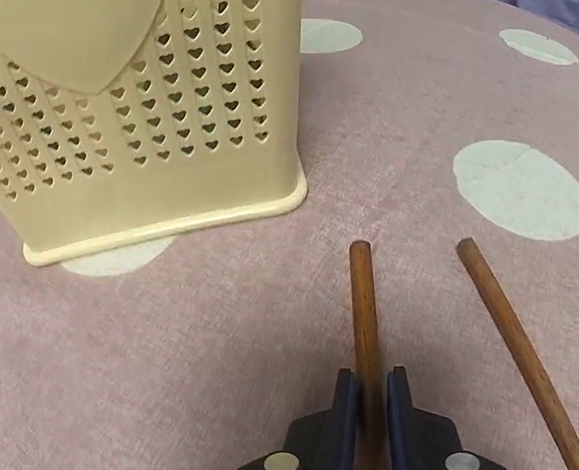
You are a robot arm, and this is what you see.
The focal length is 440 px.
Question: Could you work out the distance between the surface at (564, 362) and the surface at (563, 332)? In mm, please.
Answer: 12

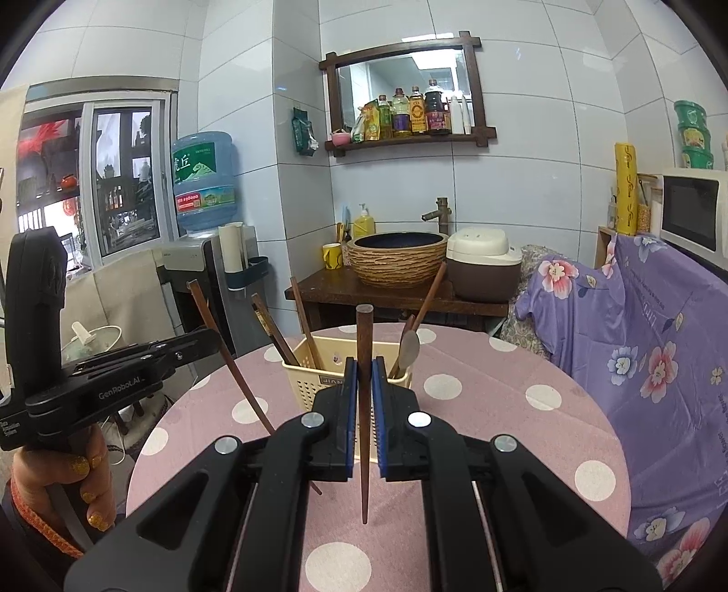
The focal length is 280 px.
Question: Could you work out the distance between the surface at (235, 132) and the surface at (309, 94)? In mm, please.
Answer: 382

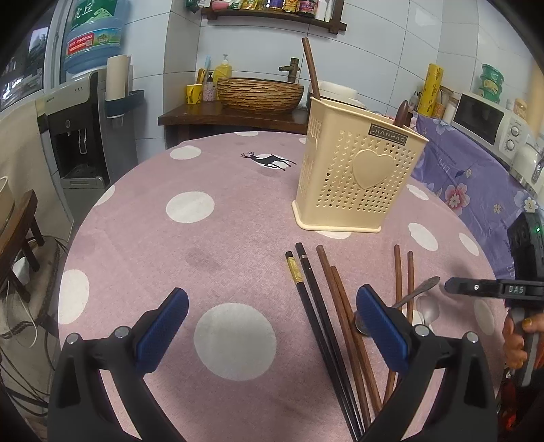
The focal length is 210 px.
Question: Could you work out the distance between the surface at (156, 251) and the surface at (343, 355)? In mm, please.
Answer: 216

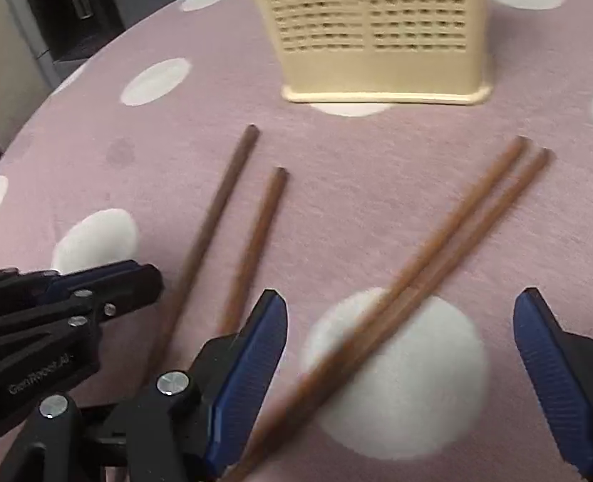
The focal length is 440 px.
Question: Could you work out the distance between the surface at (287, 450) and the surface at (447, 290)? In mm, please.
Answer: 89

